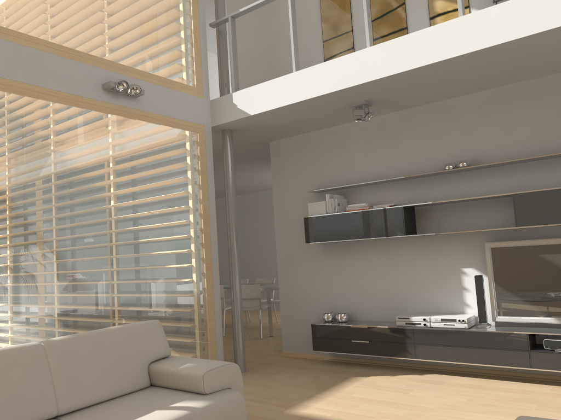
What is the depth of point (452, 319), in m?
4.634
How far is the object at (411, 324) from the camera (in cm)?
486.5
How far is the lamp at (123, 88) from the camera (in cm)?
437.8
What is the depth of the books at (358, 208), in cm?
526.1
